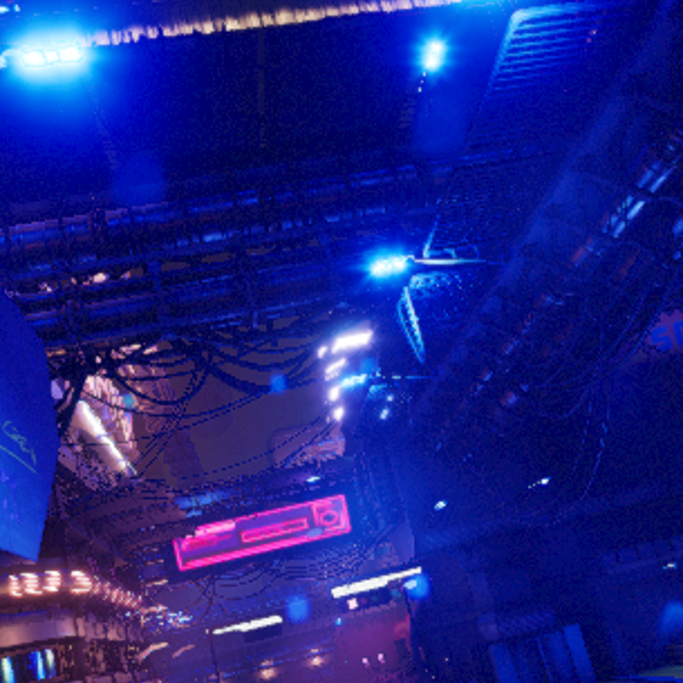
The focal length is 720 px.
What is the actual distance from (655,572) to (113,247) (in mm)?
25731

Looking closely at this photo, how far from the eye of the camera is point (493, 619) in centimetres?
2960

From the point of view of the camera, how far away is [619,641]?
29.0 meters

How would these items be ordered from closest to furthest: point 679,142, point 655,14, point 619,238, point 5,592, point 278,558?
point 655,14
point 679,142
point 619,238
point 5,592
point 278,558

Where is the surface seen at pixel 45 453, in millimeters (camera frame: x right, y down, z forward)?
(-6613, 2578, 15796)

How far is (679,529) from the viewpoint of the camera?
104ft

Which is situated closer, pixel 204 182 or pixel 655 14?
pixel 655 14

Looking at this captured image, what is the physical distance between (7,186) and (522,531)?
23.8 meters

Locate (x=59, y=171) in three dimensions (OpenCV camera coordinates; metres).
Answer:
(-7.96, -4.57, 21.37)

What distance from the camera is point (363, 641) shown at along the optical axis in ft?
221

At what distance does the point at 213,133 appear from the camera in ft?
71.3

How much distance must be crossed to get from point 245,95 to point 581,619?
25348 millimetres

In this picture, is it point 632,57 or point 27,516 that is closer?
point 632,57

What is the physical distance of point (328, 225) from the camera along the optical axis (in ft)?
73.0

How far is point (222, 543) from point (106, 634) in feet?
57.9

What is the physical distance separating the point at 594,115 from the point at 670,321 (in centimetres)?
2804

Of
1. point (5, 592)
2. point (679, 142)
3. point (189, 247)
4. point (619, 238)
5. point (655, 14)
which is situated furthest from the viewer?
point (5, 592)

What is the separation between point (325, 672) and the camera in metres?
66.7

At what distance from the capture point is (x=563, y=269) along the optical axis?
55.8 ft

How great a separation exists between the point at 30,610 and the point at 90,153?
15872 mm

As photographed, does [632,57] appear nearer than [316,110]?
Yes

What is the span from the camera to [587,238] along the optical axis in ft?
50.9

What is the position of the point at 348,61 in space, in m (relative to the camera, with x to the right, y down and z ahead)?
(0.17, -7.17, 20.72)
